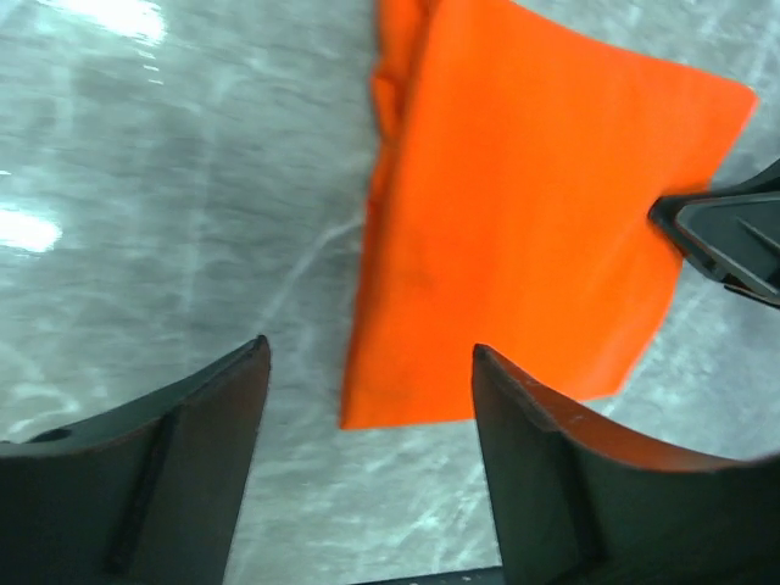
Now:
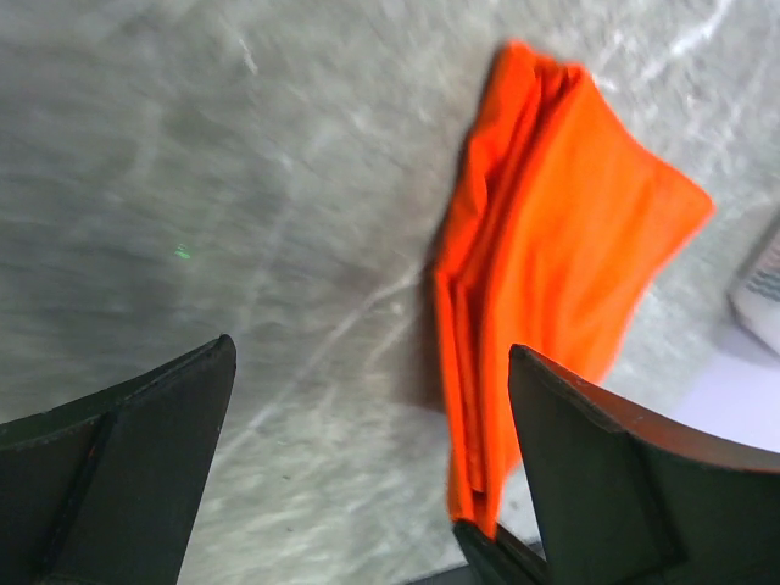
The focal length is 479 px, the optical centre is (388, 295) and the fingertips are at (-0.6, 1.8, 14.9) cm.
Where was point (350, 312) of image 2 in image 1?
[304, 251]
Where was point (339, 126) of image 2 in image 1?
[237, 71]
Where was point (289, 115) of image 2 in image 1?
[184, 65]
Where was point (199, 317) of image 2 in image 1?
[148, 254]
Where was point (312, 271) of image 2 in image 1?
[250, 210]
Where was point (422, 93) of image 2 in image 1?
[317, 29]
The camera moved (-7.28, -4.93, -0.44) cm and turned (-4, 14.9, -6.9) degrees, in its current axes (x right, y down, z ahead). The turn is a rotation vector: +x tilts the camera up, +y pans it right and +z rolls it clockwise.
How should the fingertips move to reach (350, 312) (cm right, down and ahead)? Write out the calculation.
Same point in image 1: (304, 251)
Lens distortion: small
Corrected for the turn = (304, 251) rotated by (4, -14.9, 6.9) degrees = (174, 193)
Parallax in x = 174 − 350 = -176 px
Pixels from centre = 174 − 388 = -214 px
Depth = (focal length × move right − pixels from centre × move ahead) ÷ parallax = (479 × (-7.28) − (-214) × (-0.44)) ÷ (-176) = (-3487.12 − 94.16) ÷ (-176) = -3581.28 ÷ (-176) = 20.3 cm
Right of the camera = (x − centre x) × depth ÷ focal length = (350 − 388) × 20.3 ÷ 479 = -1.6 cm
Down from the camera = (y − centre y) × depth ÷ focal length = (312 − 295) × 20.3 ÷ 479 = 0.7 cm
From the fingertips = (right, down, depth) − fingertips = (-1.6, 0.7, 20.3) − (-0.6, 1.8, 14.9) = (-1.0, -1.1, 5.4) cm
Between the fingers? no
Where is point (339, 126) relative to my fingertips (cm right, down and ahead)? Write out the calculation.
Same point in image 1: (237, 71)
Lens distortion: small
Corrected for the turn = (237, 71) rotated by (4, -14.9, 6.9) degrees = (111, -30)
Parallax in x = 111 − 339 = -228 px
Pixels from centre = 111 − 388 = -277 px
Depth = (focal length × move right − pixels from centre × move ahead) ÷ parallax = (479 × (-7.28) − (-277) × (-0.44)) ÷ (-228) = (-3487.12 − 121.88) ÷ (-228) = -3609 ÷ (-228) = 15.8 cm
Right of the camera = (x − centre x) × depth ÷ focal length = (339 − 388) × 15.8 ÷ 479 = -1.6 cm
Down from the camera = (y − centre y) × depth ÷ focal length = (126 − 295) × 15.8 ÷ 479 = -5.6 cm
From the fingertips = (right, down, depth) − fingertips = (-1.6, -5.6, 15.8) − (-0.6, 1.8, 14.9) = (-1.0, -7.4, 0.9) cm
Between the fingers? no
